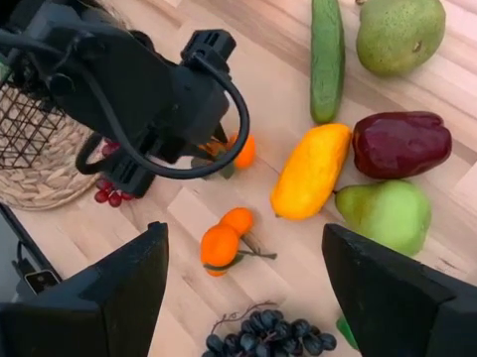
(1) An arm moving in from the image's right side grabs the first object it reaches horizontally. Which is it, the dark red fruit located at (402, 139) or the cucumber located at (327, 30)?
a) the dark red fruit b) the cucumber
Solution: a)
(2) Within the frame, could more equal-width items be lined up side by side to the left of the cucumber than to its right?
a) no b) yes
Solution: b)
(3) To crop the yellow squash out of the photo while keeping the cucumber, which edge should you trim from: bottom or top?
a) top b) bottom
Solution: b)
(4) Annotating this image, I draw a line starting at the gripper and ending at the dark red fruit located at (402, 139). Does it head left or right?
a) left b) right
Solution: b)
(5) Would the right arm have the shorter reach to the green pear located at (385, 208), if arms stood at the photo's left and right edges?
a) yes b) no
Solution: a)
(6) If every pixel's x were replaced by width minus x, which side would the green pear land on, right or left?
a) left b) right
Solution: a)
